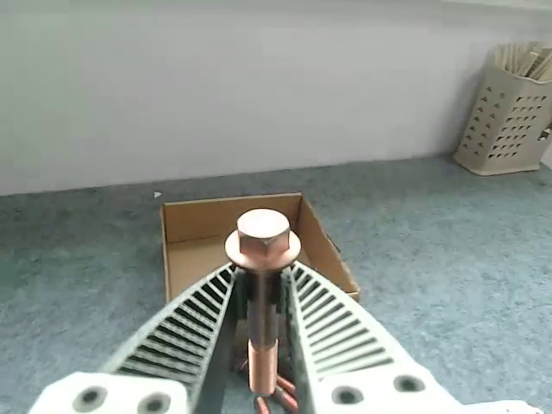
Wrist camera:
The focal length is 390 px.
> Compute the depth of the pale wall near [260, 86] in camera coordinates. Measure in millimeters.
489mm or so.
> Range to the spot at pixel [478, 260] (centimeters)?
Somewhere near 45.5cm.
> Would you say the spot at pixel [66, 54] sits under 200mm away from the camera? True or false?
false
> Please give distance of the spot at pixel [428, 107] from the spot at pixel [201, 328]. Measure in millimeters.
Somewhere around 599mm.
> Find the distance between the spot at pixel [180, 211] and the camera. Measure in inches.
The depth is 15.7in.
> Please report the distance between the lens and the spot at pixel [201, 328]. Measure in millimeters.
98mm from the camera.
